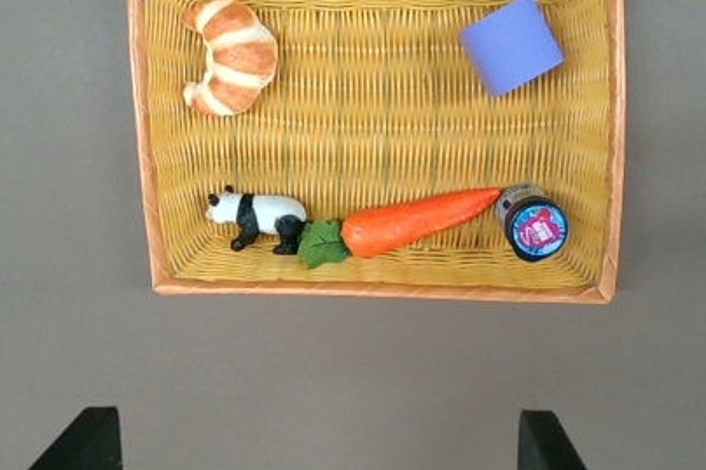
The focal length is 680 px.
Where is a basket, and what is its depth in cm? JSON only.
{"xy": [374, 116], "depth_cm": 60.7}
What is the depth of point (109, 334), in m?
0.658
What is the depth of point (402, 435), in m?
0.656
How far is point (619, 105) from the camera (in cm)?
53.1
